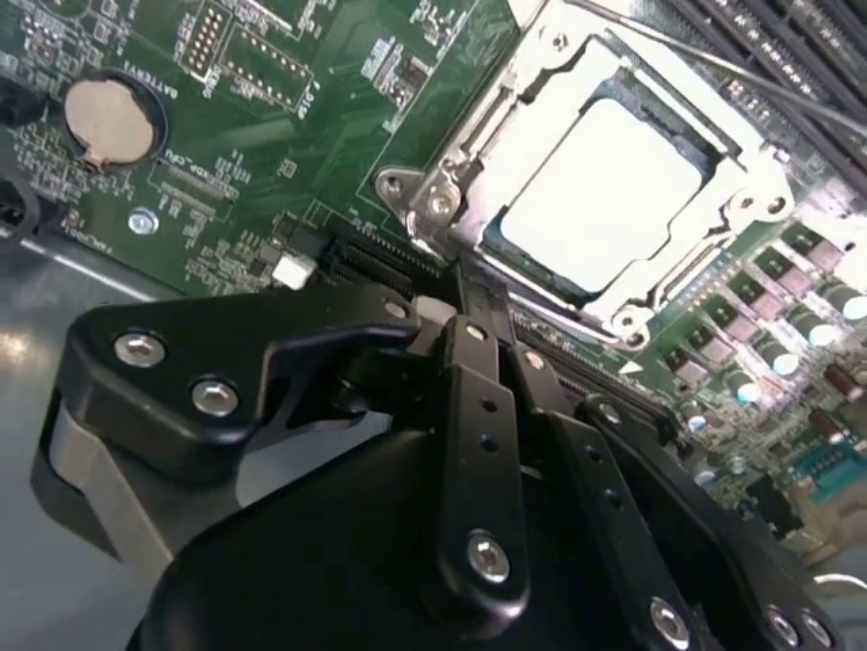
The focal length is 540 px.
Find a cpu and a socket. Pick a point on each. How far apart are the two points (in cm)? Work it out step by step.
Cpu: pixel (603, 198), depth ≈ 14.4 cm
Socket: pixel (449, 190), depth ≈ 14.2 cm
Offset across the image ≈ 4.2 cm
Depth offset = 14.4 − 14.2 = 0.2 cm
Straight-line distance = √(offset across the image² + depth offset²) = √(4.2² + 0.2²) = 4.2 cm
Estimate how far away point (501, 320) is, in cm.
14.3
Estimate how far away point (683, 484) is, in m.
0.107
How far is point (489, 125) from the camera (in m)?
0.134
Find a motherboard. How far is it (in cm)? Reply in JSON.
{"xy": [243, 122], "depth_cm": 13.7}
